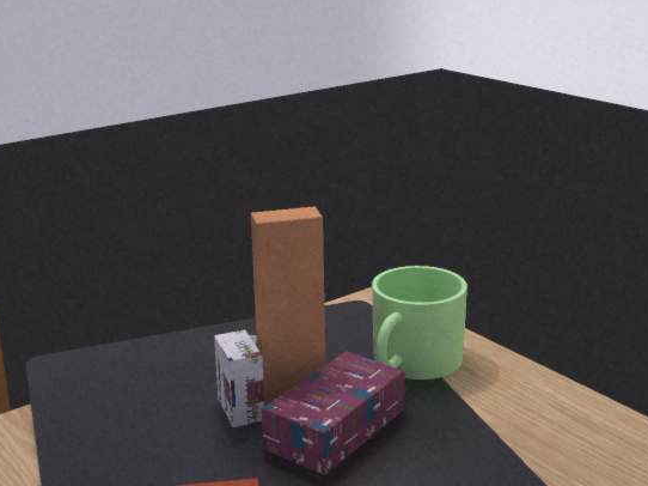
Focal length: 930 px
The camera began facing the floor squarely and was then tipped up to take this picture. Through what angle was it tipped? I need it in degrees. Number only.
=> 69
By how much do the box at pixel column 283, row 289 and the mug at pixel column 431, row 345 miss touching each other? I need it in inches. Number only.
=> 1.9
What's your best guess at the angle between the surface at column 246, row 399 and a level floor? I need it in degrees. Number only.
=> 90
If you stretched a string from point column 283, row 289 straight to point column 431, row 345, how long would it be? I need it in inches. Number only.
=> 6.4
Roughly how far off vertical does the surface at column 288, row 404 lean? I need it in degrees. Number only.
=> 90
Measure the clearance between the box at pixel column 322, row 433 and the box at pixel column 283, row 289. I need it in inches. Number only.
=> 0.3
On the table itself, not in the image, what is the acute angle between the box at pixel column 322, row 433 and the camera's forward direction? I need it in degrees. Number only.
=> 37
